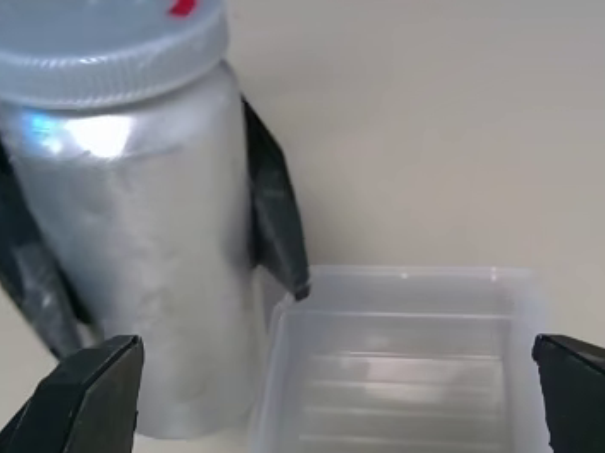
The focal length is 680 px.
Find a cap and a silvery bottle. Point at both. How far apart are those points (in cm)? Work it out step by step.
Cap: pixel (103, 35), depth ≈ 12.3 cm
Silvery bottle: pixel (103, 69), depth ≈ 11.9 cm
Offset across the image ≈ 0.8 cm
Depth offset = 12.3 - 11.9 = 0.4 cm
Distance = sqrt(offset across the image^2 + depth offset^2) = sqrt(0.8^2 + 0.4^2) = 0.9 cm
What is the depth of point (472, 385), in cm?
27.2
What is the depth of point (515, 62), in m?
0.421
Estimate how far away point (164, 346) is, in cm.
16.8
